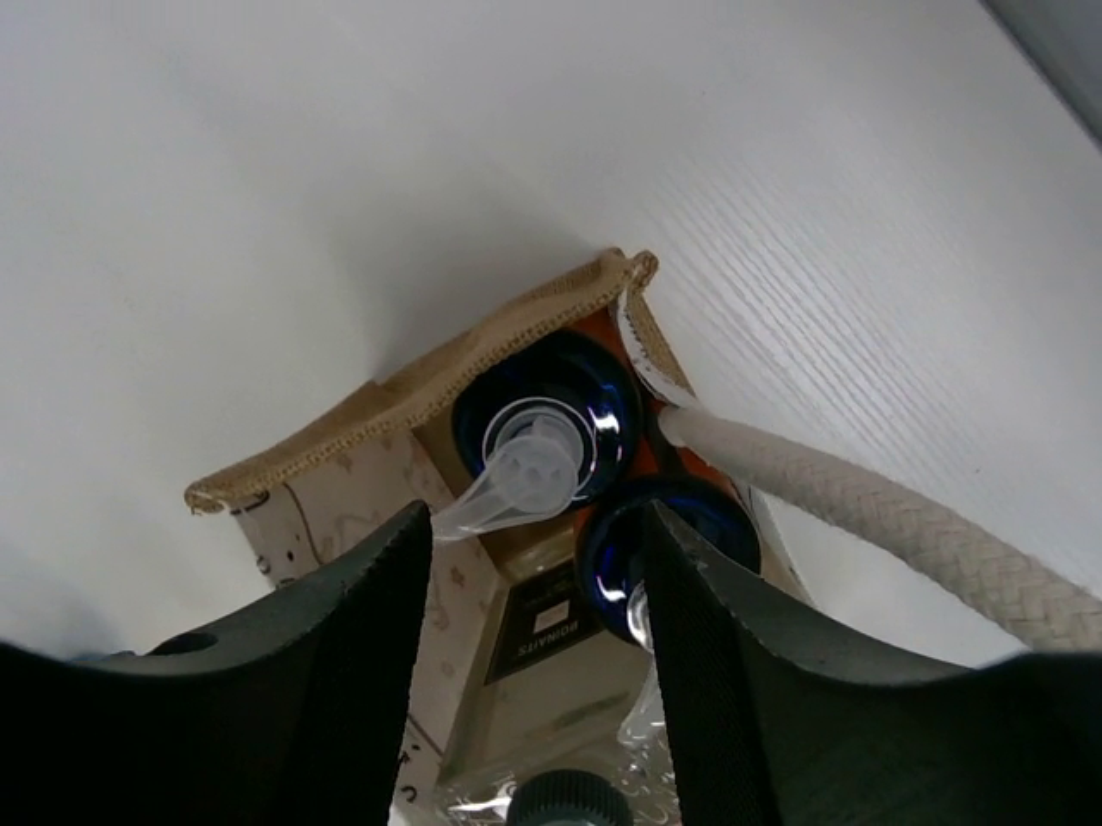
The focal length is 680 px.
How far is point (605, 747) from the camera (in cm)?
18.4
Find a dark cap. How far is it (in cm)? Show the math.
Position in the image: (569, 802)
Edges: (512, 797), (625, 797)
Size in the image = 625 - 512 = 113 px
True size: about 3.1 cm
Depth = focal length * true size / size in the image = 680 * 3.1 / 113 = 18.7 cm
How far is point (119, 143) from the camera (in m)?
0.315
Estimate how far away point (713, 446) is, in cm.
13.9
